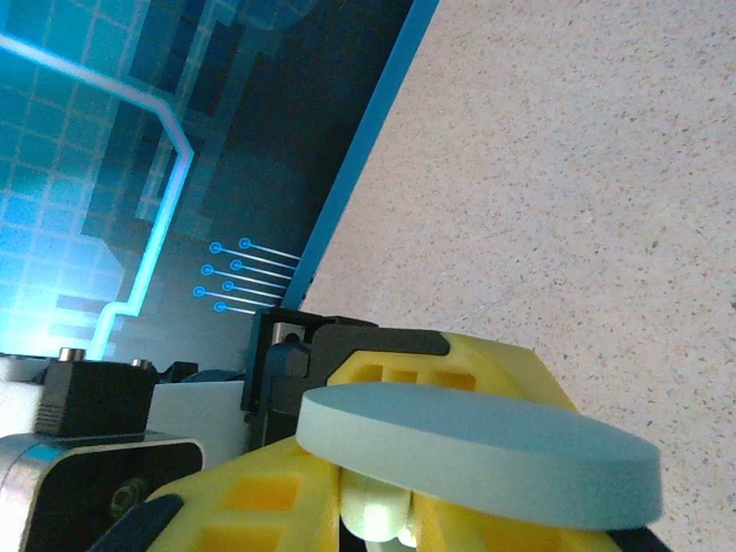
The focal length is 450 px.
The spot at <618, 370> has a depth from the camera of 32.3 cm.
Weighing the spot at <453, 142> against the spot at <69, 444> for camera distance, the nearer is the spot at <69, 444>.
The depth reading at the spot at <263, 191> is 66.2 cm.
